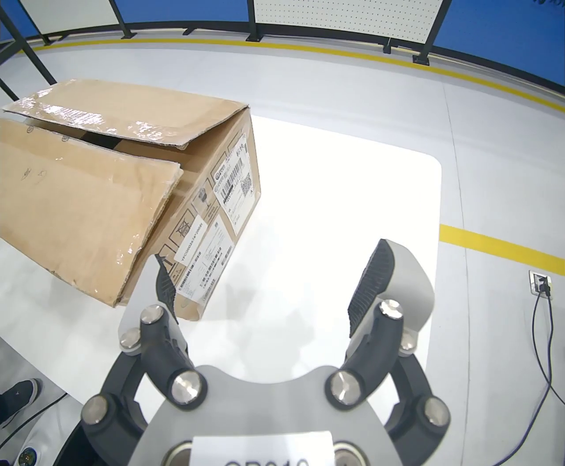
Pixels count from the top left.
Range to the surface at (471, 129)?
130 cm
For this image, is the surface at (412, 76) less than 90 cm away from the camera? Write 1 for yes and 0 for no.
0
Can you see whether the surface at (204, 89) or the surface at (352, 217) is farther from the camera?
the surface at (204, 89)
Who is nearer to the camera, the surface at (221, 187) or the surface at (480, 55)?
the surface at (221, 187)
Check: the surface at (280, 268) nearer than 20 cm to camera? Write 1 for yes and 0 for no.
0
